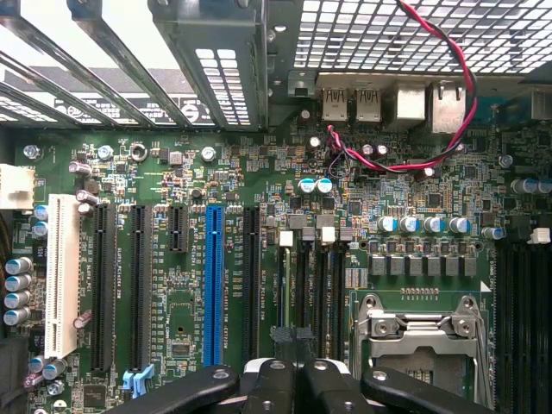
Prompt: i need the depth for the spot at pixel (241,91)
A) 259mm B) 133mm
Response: B

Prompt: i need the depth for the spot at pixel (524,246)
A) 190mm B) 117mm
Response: A

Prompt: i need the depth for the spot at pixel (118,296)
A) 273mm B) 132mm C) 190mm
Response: C

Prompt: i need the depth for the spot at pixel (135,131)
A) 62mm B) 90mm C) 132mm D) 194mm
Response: D

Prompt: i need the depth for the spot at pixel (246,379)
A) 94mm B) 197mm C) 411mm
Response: A

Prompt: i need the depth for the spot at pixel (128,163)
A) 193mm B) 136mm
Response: A

